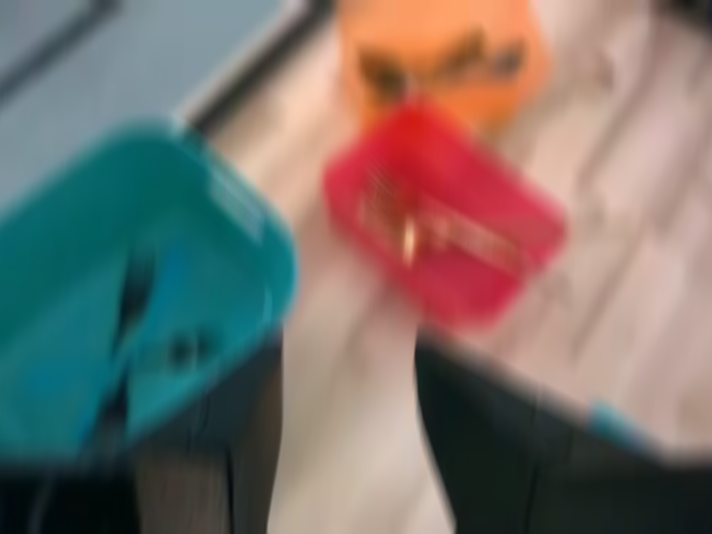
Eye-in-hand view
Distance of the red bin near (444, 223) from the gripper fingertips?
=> 13.3 inches
